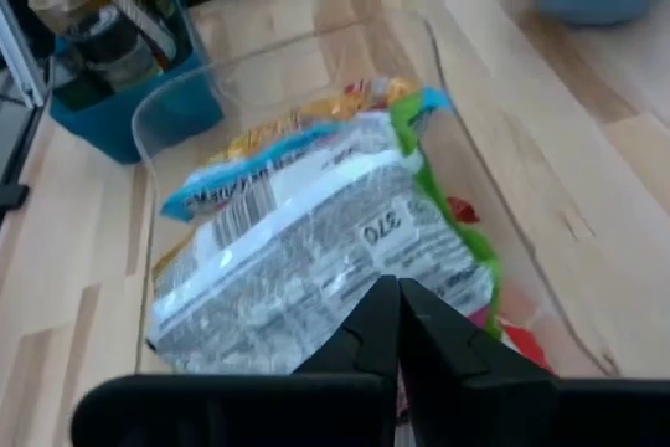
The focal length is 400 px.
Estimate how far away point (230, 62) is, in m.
0.423
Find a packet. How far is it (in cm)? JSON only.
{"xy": [354, 225], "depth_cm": 13.8}
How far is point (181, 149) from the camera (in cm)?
36.4
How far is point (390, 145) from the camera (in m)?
0.155
